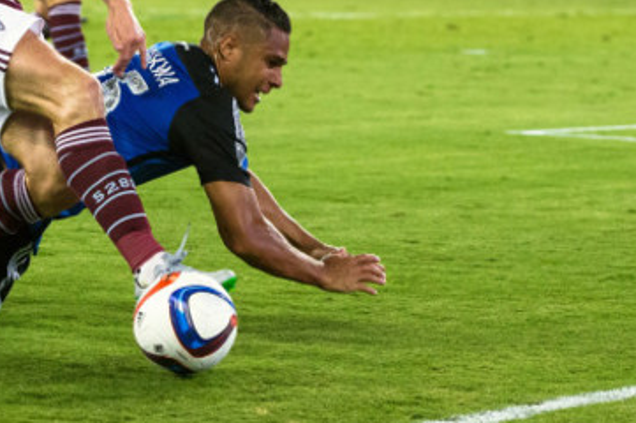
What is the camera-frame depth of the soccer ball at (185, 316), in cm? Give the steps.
Edge pixels: (132, 322), (238, 322)
Real size parallel to the image plane ≈ 27.9 cm
Size in the image = 238 - 132 = 106 px
Focal length ≈ 2120 px
Depth = focal length × real size / size in the image = 2120 × 27.9 / 106 = 558.0 cm
